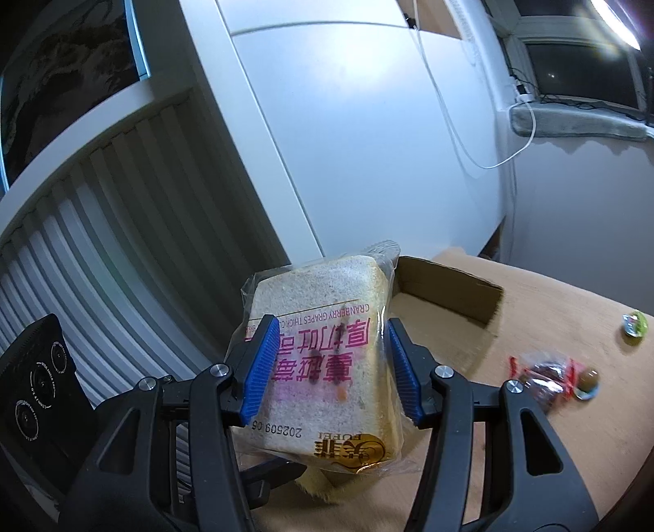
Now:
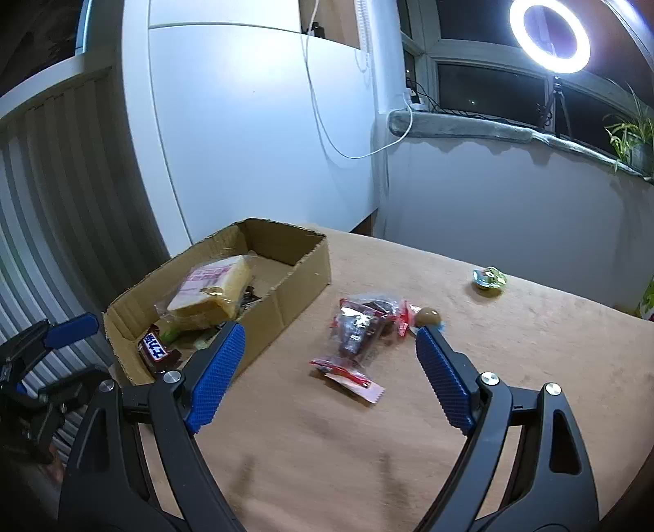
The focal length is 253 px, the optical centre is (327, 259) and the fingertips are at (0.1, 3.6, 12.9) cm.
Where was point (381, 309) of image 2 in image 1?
[556, 376]
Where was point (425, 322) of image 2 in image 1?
[587, 383]
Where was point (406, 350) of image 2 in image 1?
[568, 415]
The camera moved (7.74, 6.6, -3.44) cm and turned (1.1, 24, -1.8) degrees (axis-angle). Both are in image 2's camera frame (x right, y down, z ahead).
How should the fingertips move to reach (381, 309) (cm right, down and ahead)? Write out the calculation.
Match in image 1: (556, 376)
Lens distortion: too large to triangulate
Estimated depth ≈ 24.4 cm
Right of the camera = (x − centre x) × depth / focal length = (381 − 327) × 24.4 / 253 = 5.2 cm
Down from the camera = (y − centre y) × depth / focal length = (309 − 259) × 24.4 / 253 = 4.8 cm
Offset = (right, down, depth) − fingertips = (5.2, 4.8, 24.4) − (0.1, 3.6, 12.9) = (5.1, 1.2, 11.5) cm
Between the fingers? no
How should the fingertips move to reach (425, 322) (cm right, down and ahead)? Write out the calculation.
Match in image 1: (587, 383)
Lens distortion: too large to triangulate
Estimated depth ≈ 23.9 cm
Right of the camera ≈ 10.0 cm
Down from the camera ≈ 6.4 cm
Offset = (right, down, depth) − fingertips = (10.0, 6.4, 23.9) − (0.1, 3.6, 12.9) = (9.9, 2.8, 11.0) cm
Between the fingers? no
